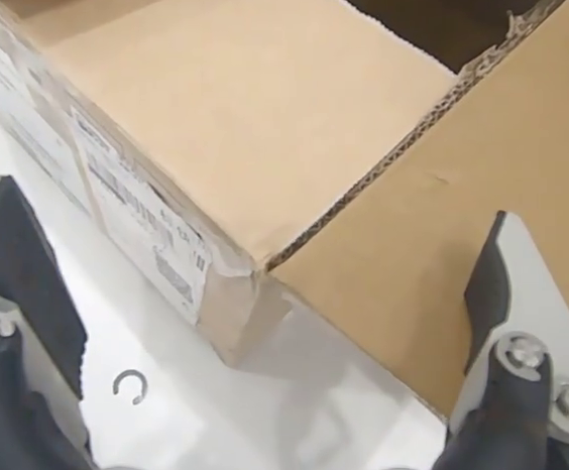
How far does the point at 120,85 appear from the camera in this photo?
160mm

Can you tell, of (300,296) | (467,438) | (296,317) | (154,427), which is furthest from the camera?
(296,317)

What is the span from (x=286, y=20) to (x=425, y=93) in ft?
0.196

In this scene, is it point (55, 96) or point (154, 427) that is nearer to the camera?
point (55, 96)

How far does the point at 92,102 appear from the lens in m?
0.156

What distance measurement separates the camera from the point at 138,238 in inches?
8.83

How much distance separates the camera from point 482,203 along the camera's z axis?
6.05 inches

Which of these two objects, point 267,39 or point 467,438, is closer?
point 467,438

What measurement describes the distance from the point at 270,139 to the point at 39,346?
0.100 metres

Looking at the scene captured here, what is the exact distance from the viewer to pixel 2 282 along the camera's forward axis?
0.086 meters

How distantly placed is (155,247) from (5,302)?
0.433 feet

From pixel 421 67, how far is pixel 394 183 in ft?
0.186

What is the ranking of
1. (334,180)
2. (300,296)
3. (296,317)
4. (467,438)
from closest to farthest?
1. (467,438)
2. (300,296)
3. (334,180)
4. (296,317)

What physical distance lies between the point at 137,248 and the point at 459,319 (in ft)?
0.534

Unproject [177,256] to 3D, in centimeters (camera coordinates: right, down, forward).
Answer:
(-4.4, 0.9, 19.8)

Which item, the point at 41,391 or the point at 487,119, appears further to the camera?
the point at 487,119

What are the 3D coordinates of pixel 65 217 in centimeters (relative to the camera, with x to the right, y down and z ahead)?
(-13.9, -1.1, 29.7)

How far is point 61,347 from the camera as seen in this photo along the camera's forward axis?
10.0 centimetres

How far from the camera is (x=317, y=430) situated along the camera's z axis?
0.273m

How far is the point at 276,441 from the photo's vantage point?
0.879 ft

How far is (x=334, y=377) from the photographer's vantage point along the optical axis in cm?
28.6

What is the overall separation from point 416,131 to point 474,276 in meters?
0.065

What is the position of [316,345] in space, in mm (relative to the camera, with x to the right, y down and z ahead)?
(19, 65, 292)
